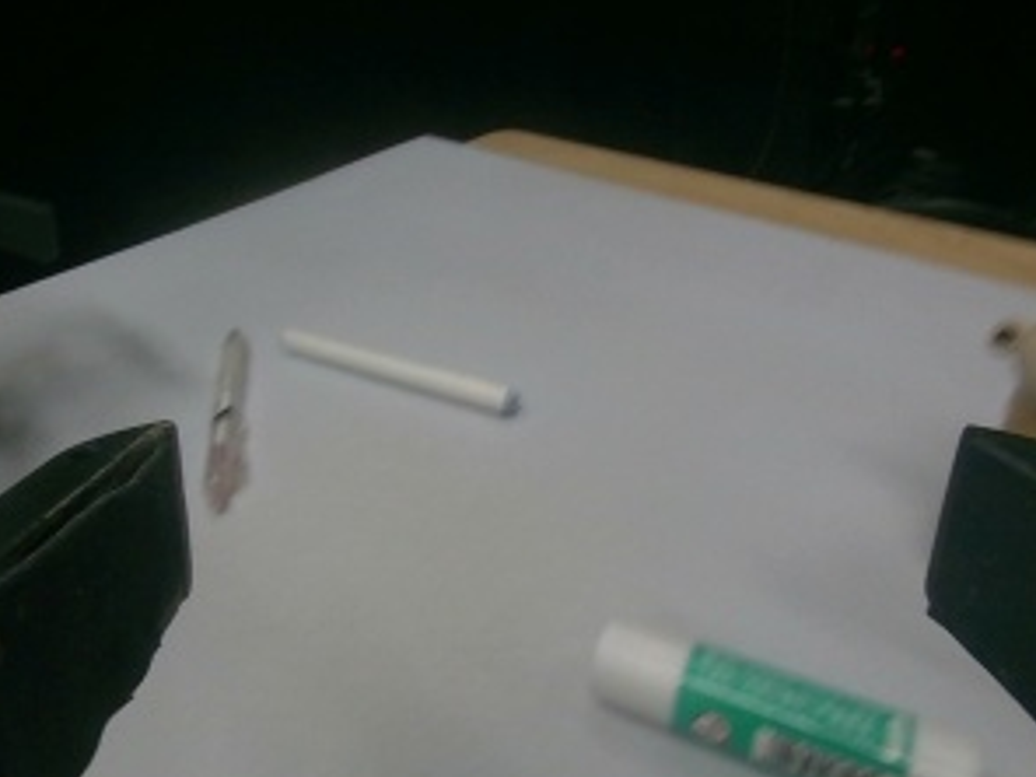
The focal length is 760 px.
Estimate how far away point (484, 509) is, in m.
0.305
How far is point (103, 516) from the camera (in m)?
0.070
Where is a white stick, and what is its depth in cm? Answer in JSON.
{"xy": [435, 383], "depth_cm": 36.4}
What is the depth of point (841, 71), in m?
1.712
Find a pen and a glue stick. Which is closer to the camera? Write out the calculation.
Pen: at (229, 421), depth ≈ 37.2 cm
Glue stick: at (831, 740), depth ≈ 19.0 cm
Comparison: 19.0 < 37.2
Closer: glue stick
